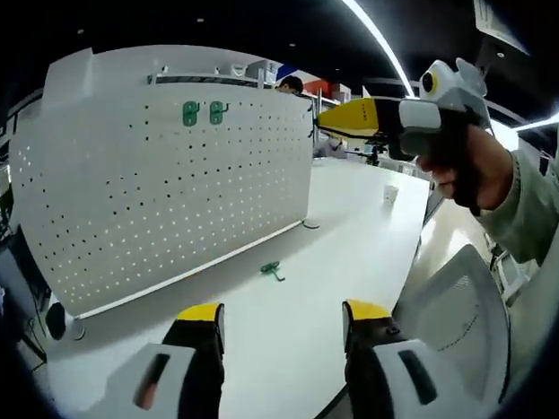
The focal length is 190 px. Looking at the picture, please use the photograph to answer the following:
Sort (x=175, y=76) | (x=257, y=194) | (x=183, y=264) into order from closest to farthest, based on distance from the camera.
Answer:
(x=183, y=264) < (x=257, y=194) < (x=175, y=76)

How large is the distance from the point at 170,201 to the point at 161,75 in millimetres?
2154

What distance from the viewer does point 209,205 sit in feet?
1.15

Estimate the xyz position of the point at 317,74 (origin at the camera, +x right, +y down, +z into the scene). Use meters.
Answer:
(0.945, -3.427, 3.879)

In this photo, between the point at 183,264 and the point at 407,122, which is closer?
the point at 407,122

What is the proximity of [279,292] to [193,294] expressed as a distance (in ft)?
0.54

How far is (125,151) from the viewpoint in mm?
206

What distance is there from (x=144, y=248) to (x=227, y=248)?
0.19m

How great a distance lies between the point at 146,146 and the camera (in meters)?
0.23

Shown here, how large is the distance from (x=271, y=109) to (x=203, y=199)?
24.0 centimetres

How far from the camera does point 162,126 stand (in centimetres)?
23.8

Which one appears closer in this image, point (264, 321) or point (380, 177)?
point (264, 321)

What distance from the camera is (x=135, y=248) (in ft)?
0.84

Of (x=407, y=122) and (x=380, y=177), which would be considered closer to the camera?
(x=407, y=122)

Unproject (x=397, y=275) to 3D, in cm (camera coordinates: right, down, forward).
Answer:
(27.3, 15.1, 35.7)

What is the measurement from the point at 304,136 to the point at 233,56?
3.19 m

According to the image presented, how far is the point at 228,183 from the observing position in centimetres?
36.6

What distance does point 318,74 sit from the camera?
3.89m

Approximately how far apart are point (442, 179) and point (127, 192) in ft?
1.30

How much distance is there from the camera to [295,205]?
0.55 m

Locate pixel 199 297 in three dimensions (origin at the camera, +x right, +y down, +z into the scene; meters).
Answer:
(-0.149, 0.162, 0.304)

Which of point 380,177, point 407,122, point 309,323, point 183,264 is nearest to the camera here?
point 407,122

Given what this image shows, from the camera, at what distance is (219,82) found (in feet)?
7.17
